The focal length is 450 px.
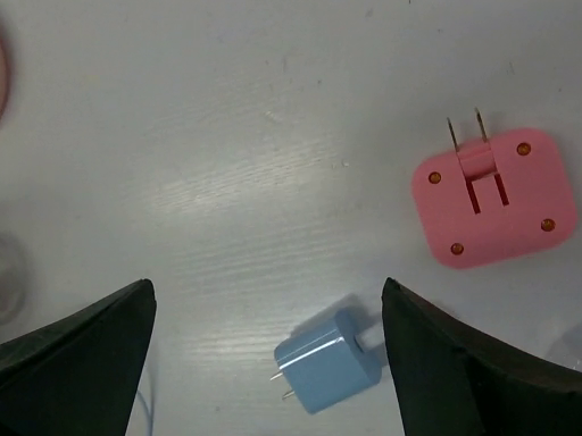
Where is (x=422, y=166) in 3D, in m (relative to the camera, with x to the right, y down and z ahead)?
(0.063, -0.025, 0.217)

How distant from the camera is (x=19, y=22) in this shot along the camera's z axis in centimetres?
31.4

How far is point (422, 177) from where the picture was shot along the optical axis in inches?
8.55

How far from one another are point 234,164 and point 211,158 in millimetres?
16

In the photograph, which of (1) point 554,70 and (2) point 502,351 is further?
(1) point 554,70

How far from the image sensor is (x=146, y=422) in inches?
12.07

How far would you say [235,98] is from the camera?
0.263m

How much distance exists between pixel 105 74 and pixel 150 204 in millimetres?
91

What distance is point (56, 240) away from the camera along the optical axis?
1.049 ft

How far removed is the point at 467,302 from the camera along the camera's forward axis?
229 mm

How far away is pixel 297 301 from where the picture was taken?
260 mm

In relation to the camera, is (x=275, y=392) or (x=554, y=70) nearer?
(x=554, y=70)

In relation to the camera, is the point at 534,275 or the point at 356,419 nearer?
the point at 534,275

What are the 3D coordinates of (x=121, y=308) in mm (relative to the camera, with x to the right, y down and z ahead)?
(-46, 24, 118)

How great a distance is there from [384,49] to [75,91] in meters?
0.207

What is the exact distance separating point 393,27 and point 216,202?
138 millimetres

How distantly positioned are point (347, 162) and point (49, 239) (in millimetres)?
226

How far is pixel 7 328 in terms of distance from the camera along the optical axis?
1.130ft

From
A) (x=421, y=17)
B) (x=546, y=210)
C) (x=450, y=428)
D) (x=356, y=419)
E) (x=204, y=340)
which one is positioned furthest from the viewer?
(x=204, y=340)

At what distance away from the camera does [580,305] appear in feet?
0.695

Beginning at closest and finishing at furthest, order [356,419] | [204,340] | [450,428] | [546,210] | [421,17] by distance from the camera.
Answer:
1. [450,428]
2. [546,210]
3. [421,17]
4. [356,419]
5. [204,340]

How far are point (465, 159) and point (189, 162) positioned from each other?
0.159m

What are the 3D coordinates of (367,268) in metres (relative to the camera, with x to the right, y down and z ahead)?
(0.042, 0.028, 0.245)
